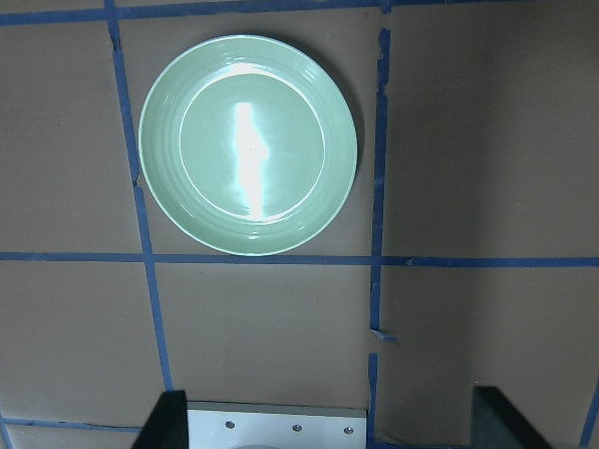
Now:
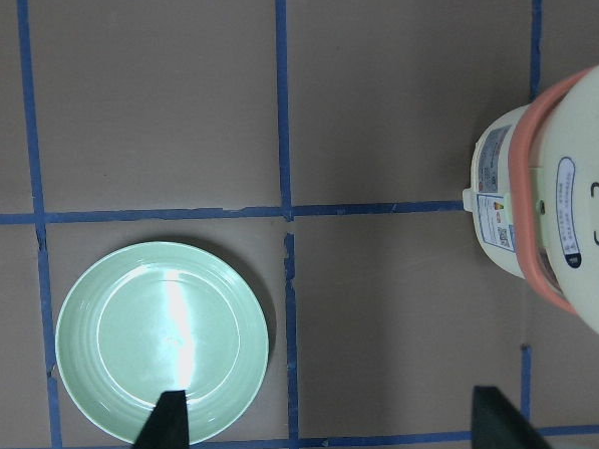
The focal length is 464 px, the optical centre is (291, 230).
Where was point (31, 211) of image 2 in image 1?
[102, 5]
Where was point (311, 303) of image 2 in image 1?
[405, 113]
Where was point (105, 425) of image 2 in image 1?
[192, 233]
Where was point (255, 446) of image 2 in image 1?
[337, 261]
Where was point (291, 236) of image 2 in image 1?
[387, 32]
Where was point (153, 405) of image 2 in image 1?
[236, 215]
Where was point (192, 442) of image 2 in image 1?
[275, 252]
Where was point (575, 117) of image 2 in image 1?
out of view
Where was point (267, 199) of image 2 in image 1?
out of view
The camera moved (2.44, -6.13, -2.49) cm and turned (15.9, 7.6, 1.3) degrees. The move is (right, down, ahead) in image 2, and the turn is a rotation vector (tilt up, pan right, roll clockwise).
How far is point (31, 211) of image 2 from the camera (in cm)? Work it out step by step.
Same point in image 1: (102, 5)
Lens distortion: small
Corrected for the turn = (102, 5) rotated by (-15.9, -7.6, -1.3) degrees = (43, 144)
Disparity in y = 144 - 211 = -67 px
Pixels from centre = 144 - 230 = -86 px
Depth = (focal length · move down - pixels from centre · move ahead) / disparity = (464 · (-6.13) - (-86) · (-2.49)) / (-67) = (-2844.32 - 214.14) / (-67) = -3058.46 / (-67) = 45.6 cm
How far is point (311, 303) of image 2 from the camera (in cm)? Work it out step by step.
Same point in image 1: (405, 113)
Lens distortion: small
Corrected for the turn = (405, 113) rotated by (-15.9, -7.6, -1.3) degrees = (338, 244)
Disparity in y = 244 - 303 = -59 px
Pixels from centre = 244 - 230 = 14 px
Depth = (focal length · move down - pixels from centre · move ahead) / disparity = (464 · (-6.13) - 14 · (-2.49)) / (-59) = (-2844.32 - (-34.86)) / (-59) = -2809.46 / (-59) = 47.6 cm
